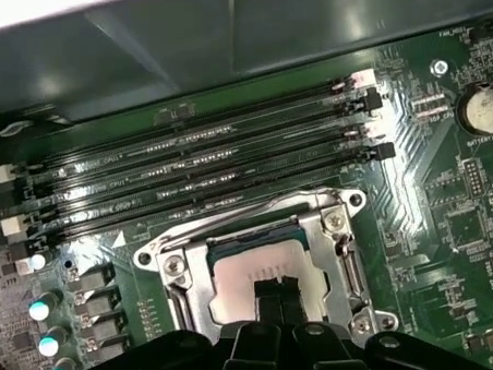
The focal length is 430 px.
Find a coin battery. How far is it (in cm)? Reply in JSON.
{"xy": [482, 108], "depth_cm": 18.7}
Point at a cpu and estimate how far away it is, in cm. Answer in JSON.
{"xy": [261, 265], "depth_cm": 17.9}
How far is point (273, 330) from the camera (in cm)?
11.2
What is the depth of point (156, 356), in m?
0.097
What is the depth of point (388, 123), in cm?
19.0
